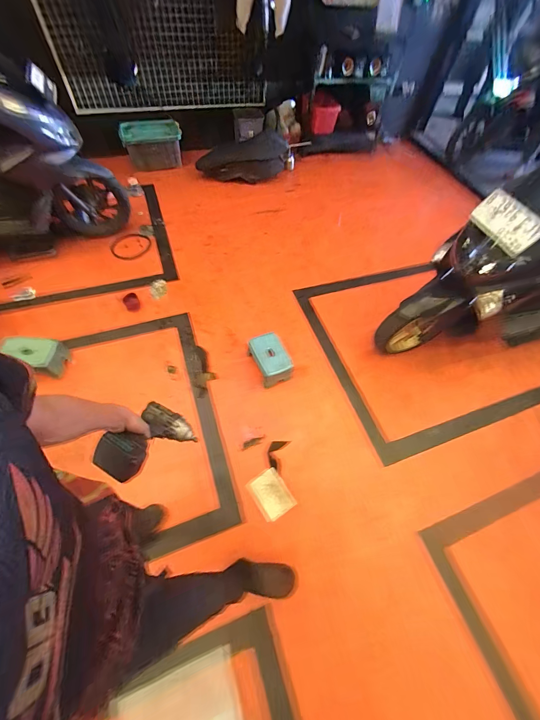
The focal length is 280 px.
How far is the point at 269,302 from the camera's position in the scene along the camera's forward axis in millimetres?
2008

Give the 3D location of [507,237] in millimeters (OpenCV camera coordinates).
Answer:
(919, -472, 1097)

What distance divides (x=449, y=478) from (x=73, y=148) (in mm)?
2650

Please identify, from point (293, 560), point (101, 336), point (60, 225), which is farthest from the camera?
point (60, 225)

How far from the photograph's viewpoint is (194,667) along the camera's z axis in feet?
3.439

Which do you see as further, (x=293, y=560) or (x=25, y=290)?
(x=25, y=290)

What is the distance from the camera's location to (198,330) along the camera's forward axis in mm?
1813

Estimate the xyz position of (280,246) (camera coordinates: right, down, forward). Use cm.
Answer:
(8.7, -92.5, 232.3)

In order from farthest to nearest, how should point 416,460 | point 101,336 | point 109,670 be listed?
point 101,336, point 416,460, point 109,670

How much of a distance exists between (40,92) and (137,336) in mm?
1258

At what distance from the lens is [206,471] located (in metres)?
1.399

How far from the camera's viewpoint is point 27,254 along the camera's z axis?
6.467ft

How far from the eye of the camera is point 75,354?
1.639 metres

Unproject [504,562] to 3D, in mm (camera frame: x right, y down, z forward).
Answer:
(1030, 888, 1245)

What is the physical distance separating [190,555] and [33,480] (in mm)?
1218

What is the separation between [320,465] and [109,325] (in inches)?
59.29

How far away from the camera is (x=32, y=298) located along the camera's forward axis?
1.822 m

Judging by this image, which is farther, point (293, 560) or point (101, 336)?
point (101, 336)

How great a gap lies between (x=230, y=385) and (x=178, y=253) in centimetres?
115.6

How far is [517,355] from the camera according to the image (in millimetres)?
1844

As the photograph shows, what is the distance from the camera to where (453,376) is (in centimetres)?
181.0

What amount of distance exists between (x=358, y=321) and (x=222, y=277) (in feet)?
3.333

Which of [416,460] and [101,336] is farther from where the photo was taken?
[101,336]
